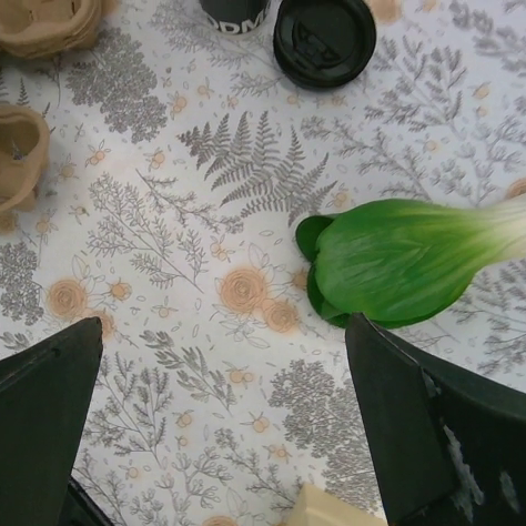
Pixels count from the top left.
Operator: is it lined up with the black lid @ 324,38 within 5 centimetres or not
Return JSON.
Robot: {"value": false}
Operator: Find the distance between the black lid @ 324,38 and the camera. In cm, please. Return JSON.
Robot: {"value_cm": 39.2}
Operator: What's the along-axis gap between the gripper tips and the green leaf @ 310,228, in cm? Return JSON.
Robot: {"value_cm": 18.0}
Operator: Does the bok choy @ 394,261 lie left or right of the jaws? Return JSON.
Robot: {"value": "right"}
Operator: How far to the left or right of where the gripper is pointing is the green leaf @ 310,228, in cm? Return JSON. Count left as positive.
Robot: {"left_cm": -6.9}
